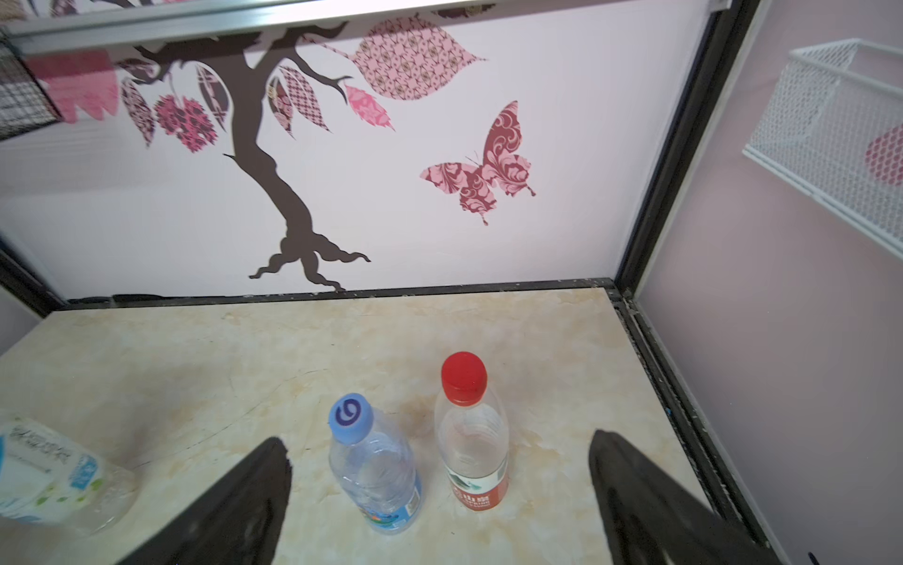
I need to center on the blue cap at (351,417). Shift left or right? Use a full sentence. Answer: Relative to my fingers, the blue cap at (351,417) is on my left.
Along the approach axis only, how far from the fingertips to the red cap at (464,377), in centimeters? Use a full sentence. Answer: The along-axis distance from the fingertips to the red cap at (464,377) works out to 10.1 centimeters.
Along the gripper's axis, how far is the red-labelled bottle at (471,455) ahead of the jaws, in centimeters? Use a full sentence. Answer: The along-axis distance from the fingertips to the red-labelled bottle at (471,455) works out to 10.4 centimeters.
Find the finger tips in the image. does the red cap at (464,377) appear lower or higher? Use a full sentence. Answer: In the image, the red cap at (464,377) appears higher than the finger tips.
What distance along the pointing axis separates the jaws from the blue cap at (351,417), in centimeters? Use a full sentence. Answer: Depth-wise, along the approach, the blue cap at (351,417) lies in front of the fingers by 10.4 centimeters.
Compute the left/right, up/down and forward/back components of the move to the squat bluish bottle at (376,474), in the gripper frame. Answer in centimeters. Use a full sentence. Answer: Using the gripper's own axes, the move from the fingertips to the squat bluish bottle at (376,474) is 5.3 centimeters left, 16.2 centimeters down and 9.7 centimeters forward.
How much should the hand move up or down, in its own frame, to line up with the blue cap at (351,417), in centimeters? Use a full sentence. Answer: For the arm to point straight at the blue cap at (351,417), its up/down shift in the gripper frame is 10.9 centimeters down.
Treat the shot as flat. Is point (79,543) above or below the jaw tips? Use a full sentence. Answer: In the shot, point (79,543) is below the jaw tips.
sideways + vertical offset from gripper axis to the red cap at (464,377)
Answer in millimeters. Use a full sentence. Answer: The in-plane displacement from the gripper axis to the red cap at (464,377) amounts to 15 millimeters right and 69 millimeters down.
